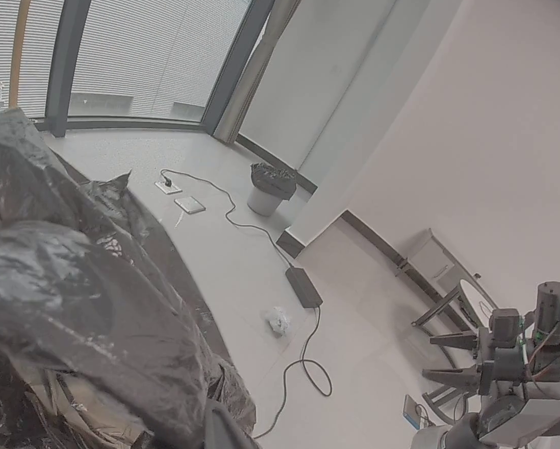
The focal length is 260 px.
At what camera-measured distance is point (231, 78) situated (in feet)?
7.204

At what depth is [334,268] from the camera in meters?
1.585

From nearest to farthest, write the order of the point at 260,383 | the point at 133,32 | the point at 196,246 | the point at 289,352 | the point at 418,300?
the point at 260,383
the point at 289,352
the point at 196,246
the point at 133,32
the point at 418,300

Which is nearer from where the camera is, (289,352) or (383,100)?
(289,352)

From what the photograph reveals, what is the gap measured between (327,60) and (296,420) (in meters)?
2.443

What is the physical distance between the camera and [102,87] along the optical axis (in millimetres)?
1326

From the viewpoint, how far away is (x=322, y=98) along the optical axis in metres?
2.252

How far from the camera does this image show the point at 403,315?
1669mm

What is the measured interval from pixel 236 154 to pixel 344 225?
43.27 inches

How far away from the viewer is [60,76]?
97.7 cm

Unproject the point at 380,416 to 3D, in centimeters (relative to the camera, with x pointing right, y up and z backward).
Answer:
(44.3, -71.5, -89.0)

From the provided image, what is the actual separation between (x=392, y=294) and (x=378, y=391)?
91.0 centimetres

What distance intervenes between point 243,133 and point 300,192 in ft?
2.801

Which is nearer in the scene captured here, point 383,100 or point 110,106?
point 383,100

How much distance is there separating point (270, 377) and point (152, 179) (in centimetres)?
110.1

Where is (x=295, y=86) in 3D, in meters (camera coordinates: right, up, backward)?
(0.180, 1.209, -2.291)

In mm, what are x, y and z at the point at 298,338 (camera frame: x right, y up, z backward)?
(84, -425, -964)

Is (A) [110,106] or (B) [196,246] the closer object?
(B) [196,246]

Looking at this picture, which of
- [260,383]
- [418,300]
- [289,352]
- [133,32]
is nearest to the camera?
[260,383]

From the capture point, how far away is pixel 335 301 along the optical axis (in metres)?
1.316

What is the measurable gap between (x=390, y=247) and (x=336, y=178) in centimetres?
137.7

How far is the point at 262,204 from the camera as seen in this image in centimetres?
156.2

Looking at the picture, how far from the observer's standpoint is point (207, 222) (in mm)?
1227
